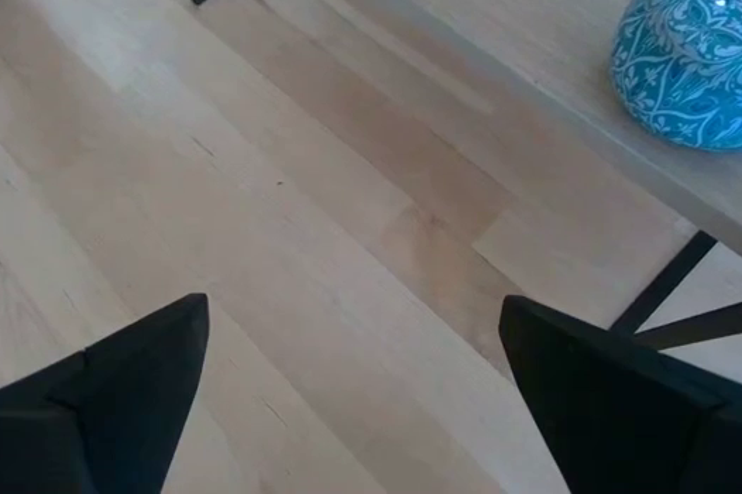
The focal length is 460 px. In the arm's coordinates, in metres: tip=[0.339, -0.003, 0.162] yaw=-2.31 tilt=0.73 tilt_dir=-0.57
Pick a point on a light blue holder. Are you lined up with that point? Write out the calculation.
Light blue holder: pixel (700, 62)
Going straight down, the gripper lands at: (380, 374)
Offset right in the picture ≈ 0.089 m
Offset up in the picture ≈ 0.062 m
Picture right, in the arm's axes = (cos(yaw), sin(yaw)) = (cos(-2.31), sin(-2.31)) = (-0.674, -0.739)
Picture up, in the arm's axes = (-sin(yaw), cos(yaw)) = (0.739, -0.674)
Move = offset right * picture right + offset up * picture up = 0.089 * (-0.674, -0.739) + 0.062 * (0.739, -0.674) = (-0.014, -0.108) m
New position = tip + move = (0.339, -0.003) + (-0.014, -0.108) = (0.325, -0.111) m
Length of the move = sqrt((-0.014)^2 + (-0.108)^2) = 0.109 m
Lined up (within 0.02 m)? 0.109 >= 0.02, so no
